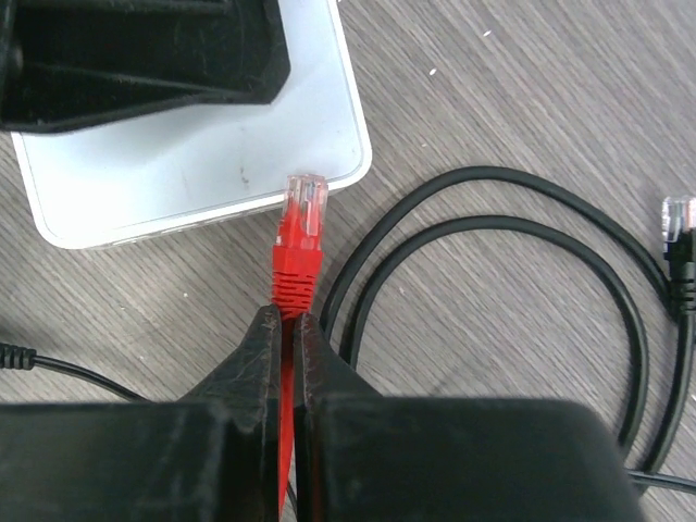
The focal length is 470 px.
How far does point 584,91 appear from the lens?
19.7 centimetres

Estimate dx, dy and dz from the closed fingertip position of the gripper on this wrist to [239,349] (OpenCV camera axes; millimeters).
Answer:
(-6, 0, -42)

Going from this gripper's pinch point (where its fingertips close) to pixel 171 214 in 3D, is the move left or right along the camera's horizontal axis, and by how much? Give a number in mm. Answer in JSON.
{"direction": "left", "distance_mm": 34}

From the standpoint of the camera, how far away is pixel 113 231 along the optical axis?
0.429ft

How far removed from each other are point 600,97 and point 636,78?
1.9 centimetres

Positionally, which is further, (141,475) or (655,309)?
(655,309)

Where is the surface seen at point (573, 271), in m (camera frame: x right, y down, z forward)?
(0.089, 0.004, 0.196)

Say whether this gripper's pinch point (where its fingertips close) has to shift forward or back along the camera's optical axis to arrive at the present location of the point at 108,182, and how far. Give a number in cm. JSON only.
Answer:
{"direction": "back", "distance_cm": 1.8}

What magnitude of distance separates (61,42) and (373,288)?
119 mm

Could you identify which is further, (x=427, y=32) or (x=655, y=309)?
(x=655, y=309)

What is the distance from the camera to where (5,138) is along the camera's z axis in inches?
5.60

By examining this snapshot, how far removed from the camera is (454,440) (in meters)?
0.033

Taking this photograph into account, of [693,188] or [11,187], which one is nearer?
[11,187]

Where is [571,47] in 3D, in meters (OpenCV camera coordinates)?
(0.087, -0.084, 0.195)

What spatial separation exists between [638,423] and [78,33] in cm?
22.5

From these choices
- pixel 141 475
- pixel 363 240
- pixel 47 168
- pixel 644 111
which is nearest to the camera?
pixel 141 475

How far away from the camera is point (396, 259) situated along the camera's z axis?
6.77 inches

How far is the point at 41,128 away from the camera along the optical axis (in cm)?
7.9

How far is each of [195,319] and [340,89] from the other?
90mm

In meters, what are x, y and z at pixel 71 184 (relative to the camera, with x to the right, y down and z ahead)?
(-0.080, -0.022, 0.128)

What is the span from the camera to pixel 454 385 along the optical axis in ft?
0.599

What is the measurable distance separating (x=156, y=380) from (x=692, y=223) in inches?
8.00

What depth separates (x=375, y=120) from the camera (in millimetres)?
175

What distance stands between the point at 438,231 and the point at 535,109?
65 millimetres

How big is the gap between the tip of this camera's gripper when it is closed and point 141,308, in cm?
5.2

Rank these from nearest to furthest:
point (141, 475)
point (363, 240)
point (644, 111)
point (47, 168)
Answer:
point (141, 475)
point (47, 168)
point (363, 240)
point (644, 111)

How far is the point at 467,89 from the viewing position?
0.184 metres
